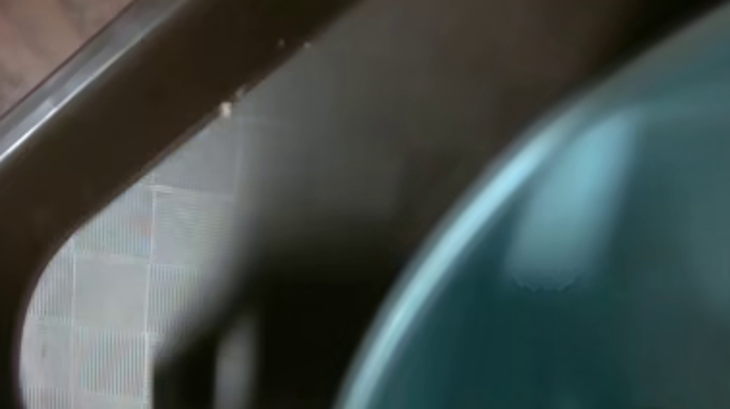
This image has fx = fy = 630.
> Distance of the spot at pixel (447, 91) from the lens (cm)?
9.4 centimetres
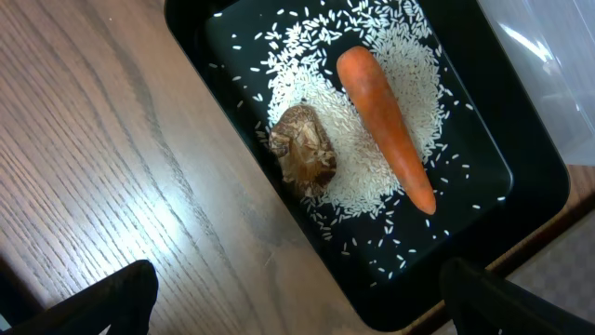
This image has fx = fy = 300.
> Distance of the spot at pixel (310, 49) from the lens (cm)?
22.9 centimetres
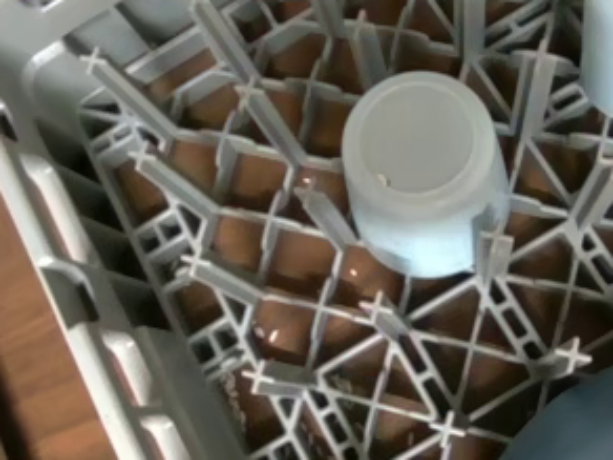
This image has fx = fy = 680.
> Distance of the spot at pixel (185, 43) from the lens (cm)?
39.4 centimetres
